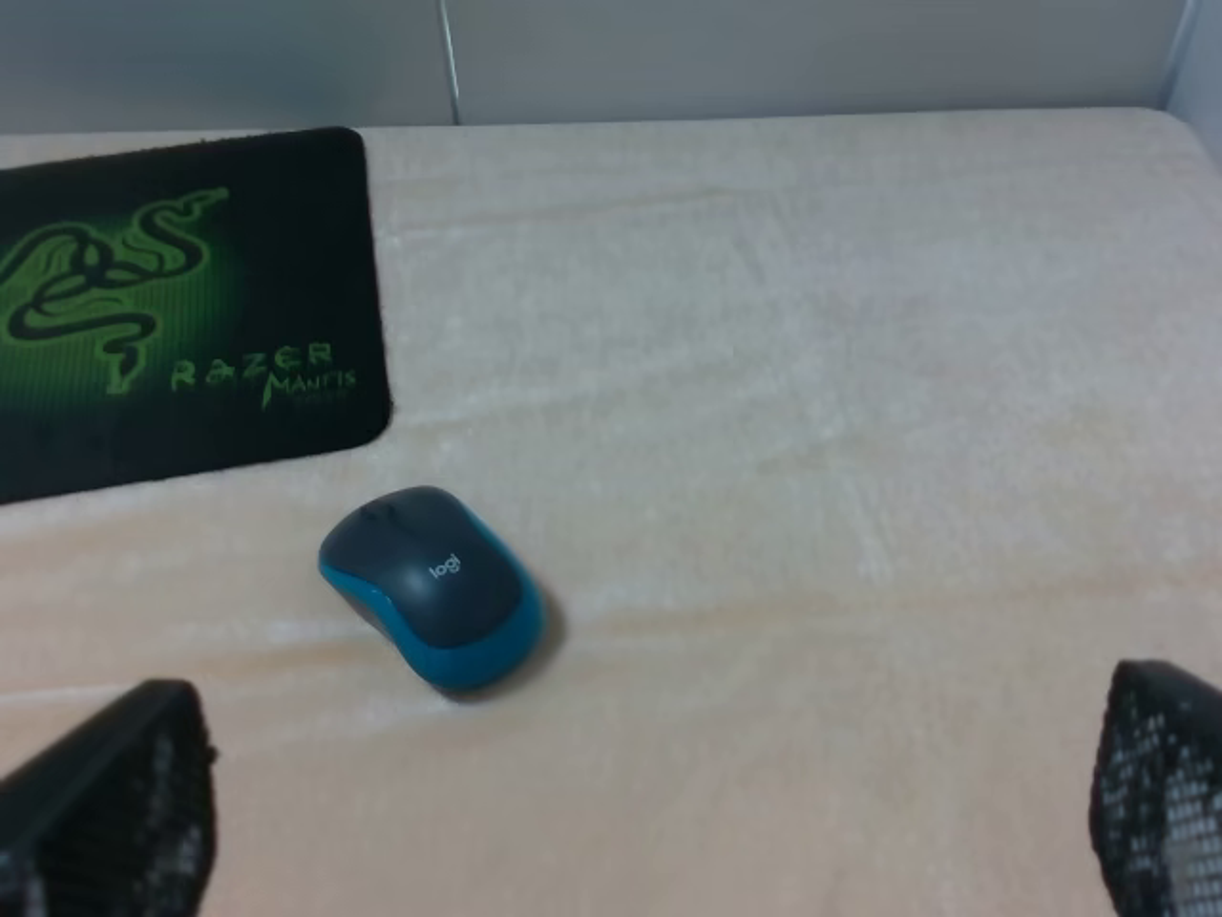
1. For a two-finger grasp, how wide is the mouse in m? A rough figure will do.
0.05 meters
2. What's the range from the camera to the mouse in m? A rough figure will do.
0.40 meters
